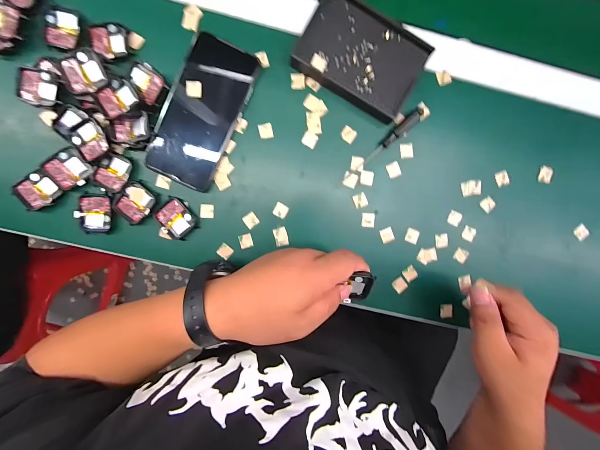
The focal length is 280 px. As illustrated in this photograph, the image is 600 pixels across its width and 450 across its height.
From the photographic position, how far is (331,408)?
0.26m

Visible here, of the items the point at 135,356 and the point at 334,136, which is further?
the point at 334,136

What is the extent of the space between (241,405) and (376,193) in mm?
259

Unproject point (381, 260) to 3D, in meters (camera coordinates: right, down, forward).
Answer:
(0.102, 0.045, 0.349)

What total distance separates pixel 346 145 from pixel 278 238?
0.14 m

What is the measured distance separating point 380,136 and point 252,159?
0.508 ft

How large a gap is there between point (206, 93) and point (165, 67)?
54 millimetres

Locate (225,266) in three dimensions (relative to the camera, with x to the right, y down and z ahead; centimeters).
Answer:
(-7.4, 4.1, 27.8)

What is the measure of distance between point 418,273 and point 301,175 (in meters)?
0.19

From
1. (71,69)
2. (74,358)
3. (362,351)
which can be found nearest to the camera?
(74,358)

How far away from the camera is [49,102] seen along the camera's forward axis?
30.3cm

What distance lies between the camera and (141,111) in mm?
305

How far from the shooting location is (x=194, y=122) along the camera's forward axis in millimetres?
317

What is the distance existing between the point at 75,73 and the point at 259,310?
31.1cm

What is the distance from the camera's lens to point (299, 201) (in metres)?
0.34

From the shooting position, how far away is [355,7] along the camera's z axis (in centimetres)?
31.1

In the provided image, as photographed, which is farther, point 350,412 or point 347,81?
point 347,81

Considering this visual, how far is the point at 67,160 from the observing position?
12.28 inches

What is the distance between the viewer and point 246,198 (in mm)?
338

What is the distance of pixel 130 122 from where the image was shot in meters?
0.31

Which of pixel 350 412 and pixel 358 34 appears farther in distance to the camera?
pixel 358 34

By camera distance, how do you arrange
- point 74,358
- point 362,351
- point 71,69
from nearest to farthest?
point 74,358 → point 71,69 → point 362,351

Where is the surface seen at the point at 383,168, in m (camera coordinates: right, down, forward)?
(0.101, -0.068, 0.340)
